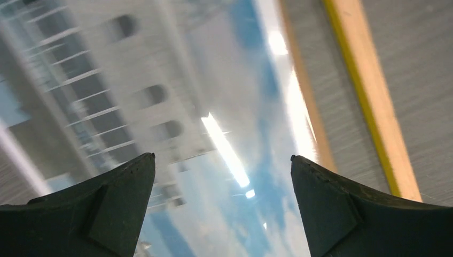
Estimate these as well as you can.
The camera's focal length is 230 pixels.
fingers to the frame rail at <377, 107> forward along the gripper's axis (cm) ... 5.6
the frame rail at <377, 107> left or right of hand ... right
